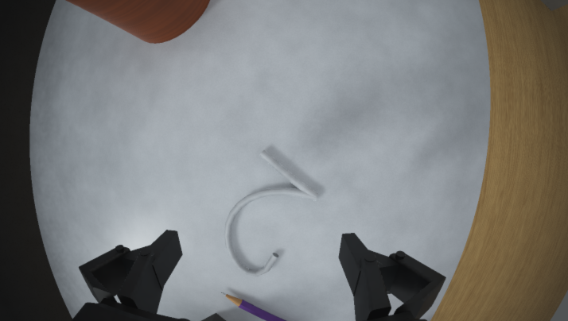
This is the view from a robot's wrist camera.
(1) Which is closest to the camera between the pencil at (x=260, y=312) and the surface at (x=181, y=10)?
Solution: surface at (x=181, y=10)
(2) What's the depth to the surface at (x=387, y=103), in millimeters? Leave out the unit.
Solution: 147
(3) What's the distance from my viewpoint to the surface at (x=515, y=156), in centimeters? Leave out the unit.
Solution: 86.3
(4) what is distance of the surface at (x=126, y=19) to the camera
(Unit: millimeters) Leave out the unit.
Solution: 102
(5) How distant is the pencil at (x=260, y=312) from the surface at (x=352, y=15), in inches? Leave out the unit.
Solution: 10.0
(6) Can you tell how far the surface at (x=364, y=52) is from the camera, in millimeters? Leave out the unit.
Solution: 144
